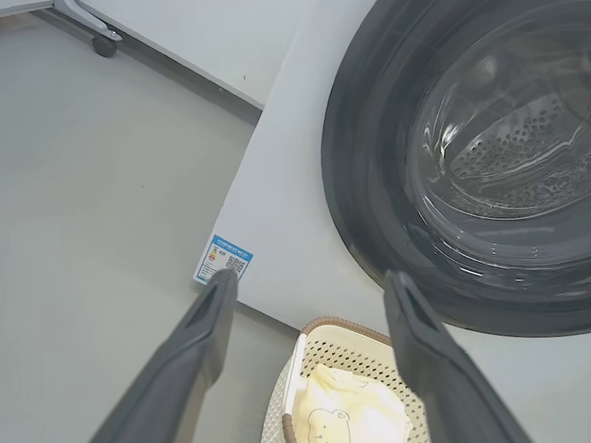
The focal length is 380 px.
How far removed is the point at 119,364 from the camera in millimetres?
525

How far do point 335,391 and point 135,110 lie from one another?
818 mm

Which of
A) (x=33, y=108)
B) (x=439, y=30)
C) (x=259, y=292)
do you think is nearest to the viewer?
(x=439, y=30)

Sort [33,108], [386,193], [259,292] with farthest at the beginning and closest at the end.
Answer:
[33,108] > [259,292] > [386,193]

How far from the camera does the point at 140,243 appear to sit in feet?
2.250

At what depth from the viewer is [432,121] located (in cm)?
43.8

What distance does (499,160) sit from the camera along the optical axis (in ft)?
1.560

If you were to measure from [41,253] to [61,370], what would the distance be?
19.7 cm

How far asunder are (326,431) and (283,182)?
321mm

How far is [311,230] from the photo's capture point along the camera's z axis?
1.697 feet

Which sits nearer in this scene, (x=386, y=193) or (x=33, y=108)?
(x=386, y=193)

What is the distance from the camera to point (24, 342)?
1.628 feet

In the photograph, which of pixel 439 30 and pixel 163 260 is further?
pixel 163 260

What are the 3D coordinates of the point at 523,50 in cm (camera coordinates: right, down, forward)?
(23.1, -17.4, 37.9)

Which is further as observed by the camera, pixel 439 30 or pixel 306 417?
pixel 306 417

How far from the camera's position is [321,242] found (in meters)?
0.526

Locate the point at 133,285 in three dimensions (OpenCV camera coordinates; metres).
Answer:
(-0.258, 0.103, 0.620)

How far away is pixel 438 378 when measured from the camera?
7.7cm

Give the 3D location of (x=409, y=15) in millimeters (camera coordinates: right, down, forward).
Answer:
(101, -184, 338)

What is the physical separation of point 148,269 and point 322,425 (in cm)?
37.2

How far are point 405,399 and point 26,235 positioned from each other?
0.643 metres

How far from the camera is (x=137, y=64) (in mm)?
1127

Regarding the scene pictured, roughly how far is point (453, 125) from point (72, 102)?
0.842 metres
